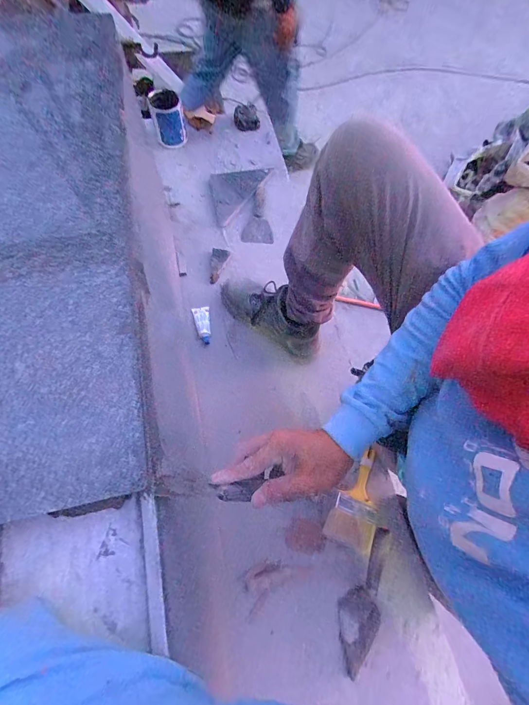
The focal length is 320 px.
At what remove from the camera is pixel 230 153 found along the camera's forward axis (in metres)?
1.193

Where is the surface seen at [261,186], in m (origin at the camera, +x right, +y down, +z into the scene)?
(-0.011, -0.553, 1.052)

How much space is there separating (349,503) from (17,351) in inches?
25.91

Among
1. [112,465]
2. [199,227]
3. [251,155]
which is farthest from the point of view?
[251,155]

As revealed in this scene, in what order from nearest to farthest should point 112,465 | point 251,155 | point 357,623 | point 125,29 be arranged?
point 112,465, point 357,623, point 251,155, point 125,29

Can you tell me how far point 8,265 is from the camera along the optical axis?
37.0 cm

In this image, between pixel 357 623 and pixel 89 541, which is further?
pixel 357 623

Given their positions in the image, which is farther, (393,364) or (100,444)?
(393,364)

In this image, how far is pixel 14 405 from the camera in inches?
12.42

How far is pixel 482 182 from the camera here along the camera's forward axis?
211.5cm

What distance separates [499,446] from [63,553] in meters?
0.408

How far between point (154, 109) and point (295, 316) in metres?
0.935

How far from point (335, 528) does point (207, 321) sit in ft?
1.936

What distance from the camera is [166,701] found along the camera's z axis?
0.223m

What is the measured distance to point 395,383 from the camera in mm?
352

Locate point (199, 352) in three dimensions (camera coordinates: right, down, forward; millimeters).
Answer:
(-169, 1, 822)

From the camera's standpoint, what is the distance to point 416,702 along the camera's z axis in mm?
651

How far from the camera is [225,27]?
1.137 metres

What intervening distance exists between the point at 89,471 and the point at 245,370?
56.3 cm

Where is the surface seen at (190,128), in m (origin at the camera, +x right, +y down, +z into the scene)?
(-0.266, -0.810, 1.142)

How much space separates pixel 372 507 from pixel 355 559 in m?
0.119

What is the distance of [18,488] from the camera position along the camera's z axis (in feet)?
0.954

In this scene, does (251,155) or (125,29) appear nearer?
(251,155)
